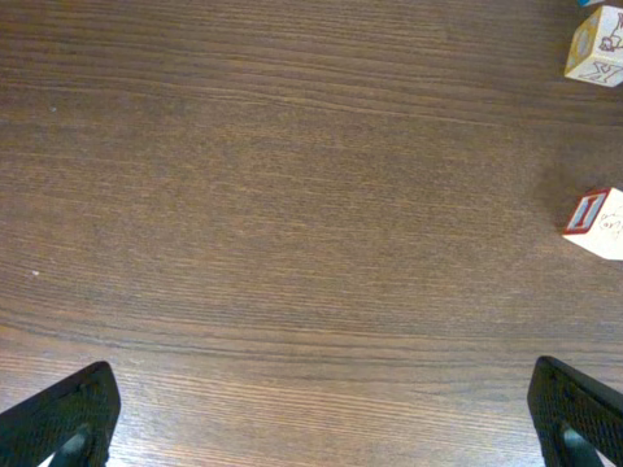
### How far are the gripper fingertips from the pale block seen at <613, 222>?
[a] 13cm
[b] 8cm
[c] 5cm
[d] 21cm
d

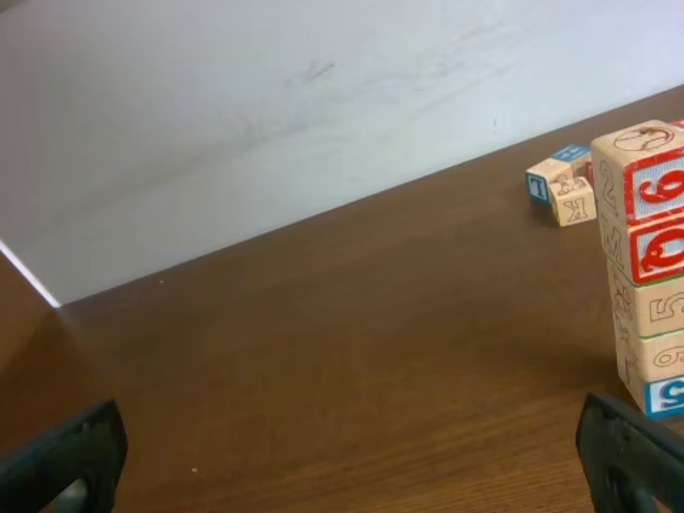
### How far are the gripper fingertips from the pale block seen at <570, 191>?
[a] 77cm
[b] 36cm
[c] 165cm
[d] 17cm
b

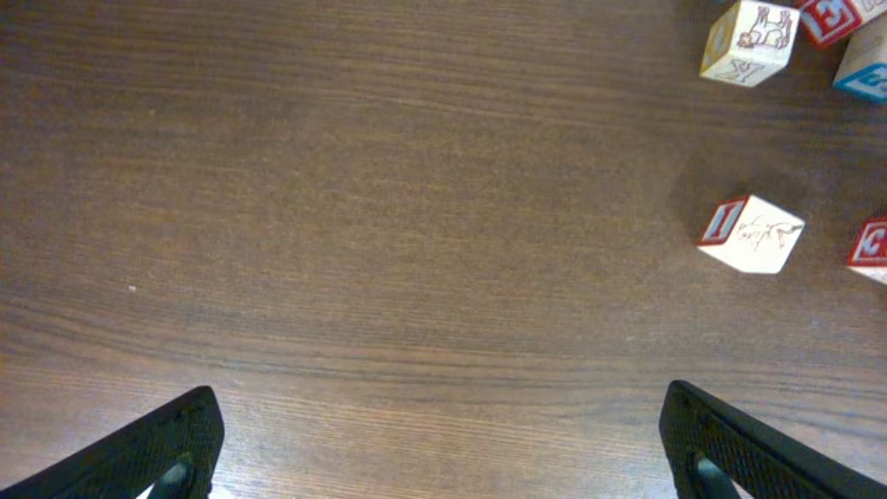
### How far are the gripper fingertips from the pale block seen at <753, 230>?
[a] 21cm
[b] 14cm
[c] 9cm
a

